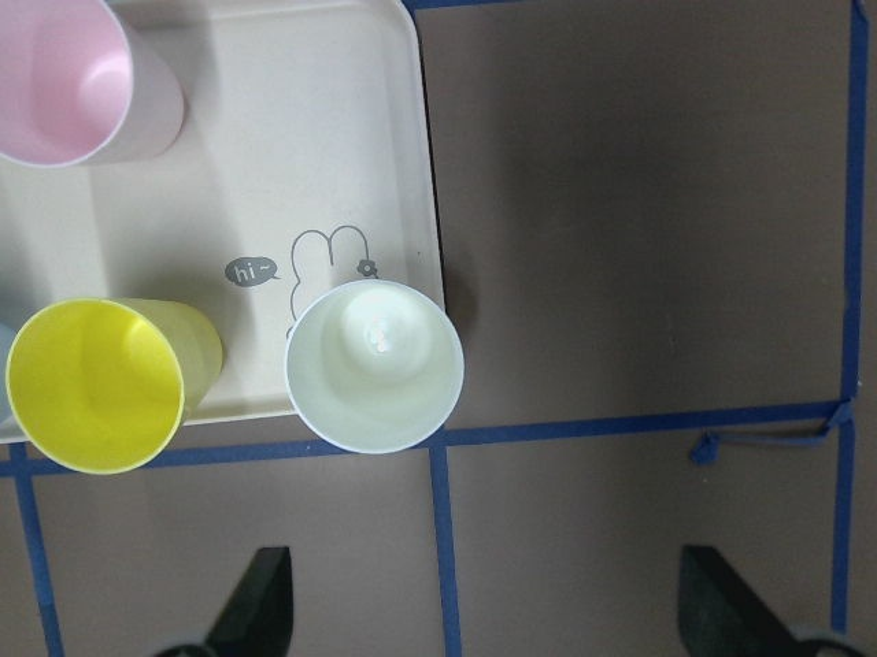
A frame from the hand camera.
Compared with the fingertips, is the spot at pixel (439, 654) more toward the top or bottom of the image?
bottom
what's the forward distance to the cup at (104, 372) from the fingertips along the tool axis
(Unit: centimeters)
16.0 centimeters
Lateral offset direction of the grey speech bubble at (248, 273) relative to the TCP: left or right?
left
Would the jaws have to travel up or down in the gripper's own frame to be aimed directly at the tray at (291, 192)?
up
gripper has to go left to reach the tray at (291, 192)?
yep
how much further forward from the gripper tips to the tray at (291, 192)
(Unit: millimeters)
194 millimeters
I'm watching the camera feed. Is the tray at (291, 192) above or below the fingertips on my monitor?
above
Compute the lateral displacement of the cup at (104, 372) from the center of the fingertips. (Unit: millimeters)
left 183 millimeters
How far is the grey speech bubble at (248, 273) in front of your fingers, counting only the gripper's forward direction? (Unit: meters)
0.196 meters
